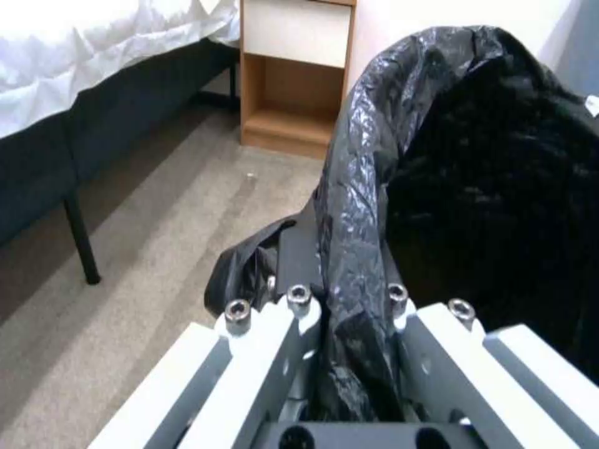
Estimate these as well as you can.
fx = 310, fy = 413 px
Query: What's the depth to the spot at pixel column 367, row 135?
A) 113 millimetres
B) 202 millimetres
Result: A)
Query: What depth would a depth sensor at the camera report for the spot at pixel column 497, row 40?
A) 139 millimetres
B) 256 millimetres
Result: A)
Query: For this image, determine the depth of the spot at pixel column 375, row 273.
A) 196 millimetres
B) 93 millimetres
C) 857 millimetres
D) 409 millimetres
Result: B)
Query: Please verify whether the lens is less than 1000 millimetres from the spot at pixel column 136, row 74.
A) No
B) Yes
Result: B)
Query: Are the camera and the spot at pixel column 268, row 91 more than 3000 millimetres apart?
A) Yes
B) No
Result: B)
